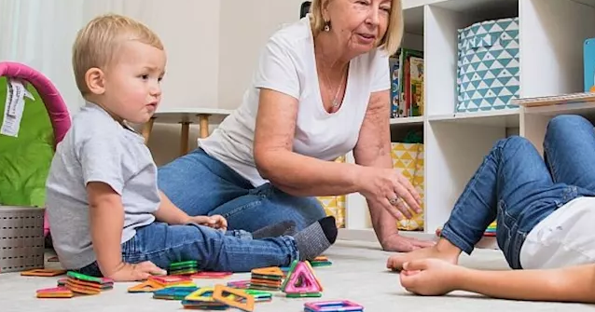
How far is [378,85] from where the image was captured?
2253mm

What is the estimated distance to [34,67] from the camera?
3.77 meters

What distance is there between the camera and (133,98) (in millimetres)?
1807

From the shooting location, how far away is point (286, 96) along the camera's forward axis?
78.1 inches

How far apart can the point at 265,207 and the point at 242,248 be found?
10.3 inches

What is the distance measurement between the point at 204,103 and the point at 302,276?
10.0ft

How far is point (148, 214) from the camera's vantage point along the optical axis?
1874 millimetres

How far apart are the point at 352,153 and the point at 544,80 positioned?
2.31 ft

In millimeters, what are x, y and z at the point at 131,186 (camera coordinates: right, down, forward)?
(-347, 64, 1836)

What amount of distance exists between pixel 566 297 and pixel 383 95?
1.08m

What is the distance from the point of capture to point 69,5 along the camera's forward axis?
389 centimetres

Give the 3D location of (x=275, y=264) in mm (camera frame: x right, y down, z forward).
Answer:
(-46, 240, 1888)

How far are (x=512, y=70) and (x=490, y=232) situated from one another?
63cm

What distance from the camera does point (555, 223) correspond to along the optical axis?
147 cm

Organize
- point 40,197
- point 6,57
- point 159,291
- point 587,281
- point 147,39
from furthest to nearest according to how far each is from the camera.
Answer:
point 6,57 > point 40,197 > point 147,39 > point 159,291 > point 587,281

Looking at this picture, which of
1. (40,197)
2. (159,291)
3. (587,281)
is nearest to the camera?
(587,281)

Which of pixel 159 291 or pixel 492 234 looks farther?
pixel 492 234

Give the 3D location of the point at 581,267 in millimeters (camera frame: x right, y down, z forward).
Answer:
(447, 178, 1272)

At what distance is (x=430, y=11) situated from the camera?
2.91 meters

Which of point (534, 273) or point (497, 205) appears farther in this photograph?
point (497, 205)

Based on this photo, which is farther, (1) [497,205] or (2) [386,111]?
(2) [386,111]

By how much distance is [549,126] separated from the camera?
187 centimetres

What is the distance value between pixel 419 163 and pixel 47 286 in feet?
5.35
